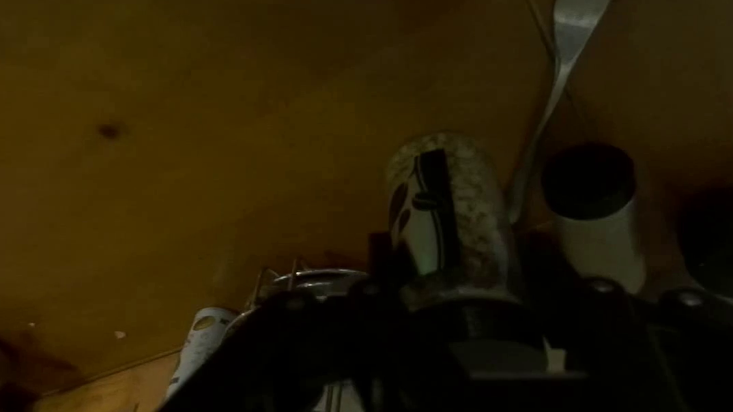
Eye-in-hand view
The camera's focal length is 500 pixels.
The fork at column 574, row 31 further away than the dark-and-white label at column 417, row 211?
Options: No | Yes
Yes
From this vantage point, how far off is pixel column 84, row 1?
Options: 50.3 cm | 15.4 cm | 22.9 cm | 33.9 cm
22.9 cm
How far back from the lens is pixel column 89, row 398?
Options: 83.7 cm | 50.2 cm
50.2 cm
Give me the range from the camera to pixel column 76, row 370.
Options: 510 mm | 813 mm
510 mm
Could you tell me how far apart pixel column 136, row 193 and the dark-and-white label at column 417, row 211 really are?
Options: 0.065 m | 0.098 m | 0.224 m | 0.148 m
0.224 m
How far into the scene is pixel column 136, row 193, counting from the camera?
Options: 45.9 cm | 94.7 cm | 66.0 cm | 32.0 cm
32.0 cm
